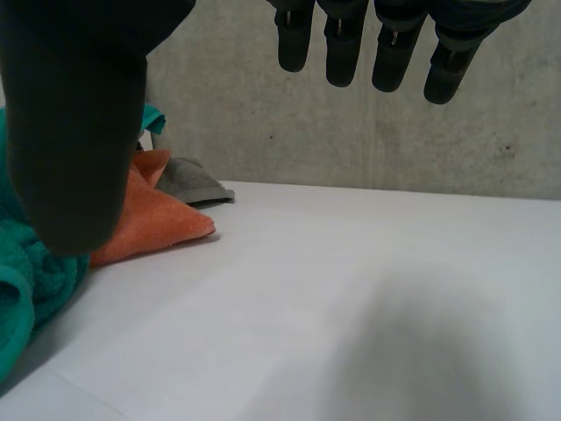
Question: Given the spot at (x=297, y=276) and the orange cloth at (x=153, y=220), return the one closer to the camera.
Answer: The spot at (x=297, y=276).

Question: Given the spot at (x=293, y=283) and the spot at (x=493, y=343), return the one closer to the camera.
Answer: The spot at (x=493, y=343).

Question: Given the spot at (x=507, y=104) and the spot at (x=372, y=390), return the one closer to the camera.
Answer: The spot at (x=372, y=390).

